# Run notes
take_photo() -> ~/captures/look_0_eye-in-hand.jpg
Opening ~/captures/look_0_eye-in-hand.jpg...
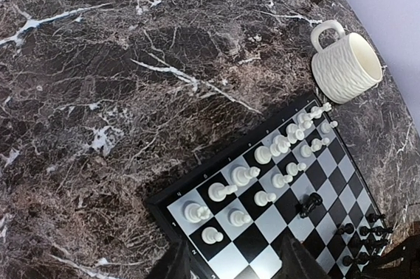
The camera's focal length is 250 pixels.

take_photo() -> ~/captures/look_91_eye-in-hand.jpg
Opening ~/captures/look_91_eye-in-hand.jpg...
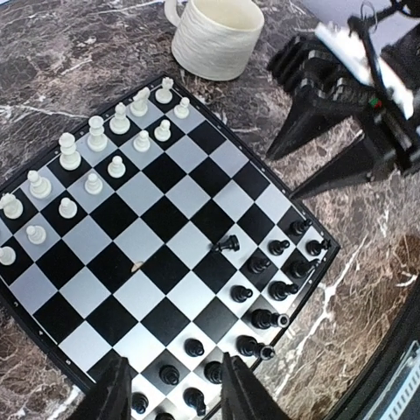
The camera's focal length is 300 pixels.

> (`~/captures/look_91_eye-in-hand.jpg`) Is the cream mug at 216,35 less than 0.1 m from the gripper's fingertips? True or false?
False.
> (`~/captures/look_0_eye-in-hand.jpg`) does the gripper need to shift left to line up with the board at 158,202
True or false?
True.
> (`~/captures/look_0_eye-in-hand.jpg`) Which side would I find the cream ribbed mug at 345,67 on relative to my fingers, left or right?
Right, I think.
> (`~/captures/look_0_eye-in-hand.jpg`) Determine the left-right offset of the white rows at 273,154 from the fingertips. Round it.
0.05 m right, more or less.
